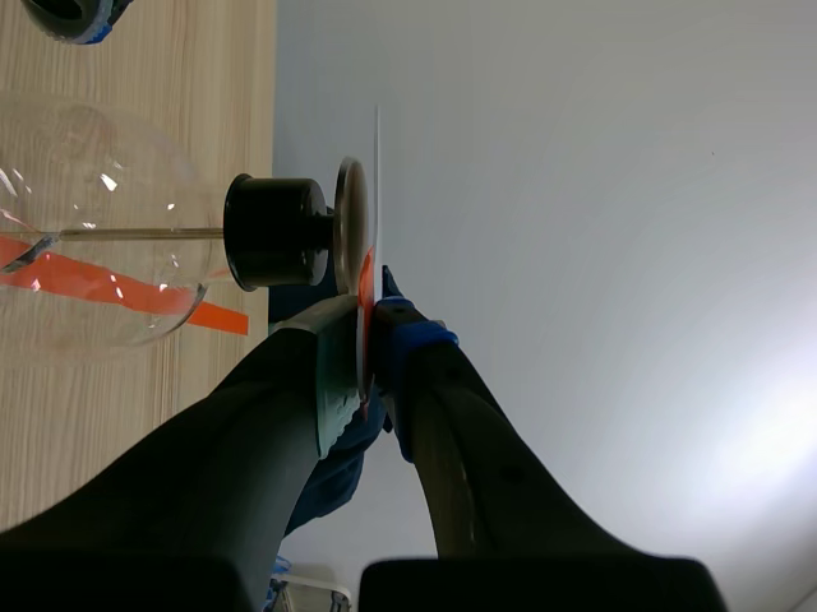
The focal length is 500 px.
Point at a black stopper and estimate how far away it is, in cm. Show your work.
Location: (276, 219)
Opposite edges: (224, 232), (332, 232)
Size in pixels = 332 - 224 = 108 px
Real size ≈ 3.3 cm
Depth = focal length * real size / size in pixels = 500 * 3.3 / 108 = 15.3 cm
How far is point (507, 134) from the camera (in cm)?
94.4
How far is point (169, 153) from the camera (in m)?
0.34
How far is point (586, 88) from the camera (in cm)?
89.4
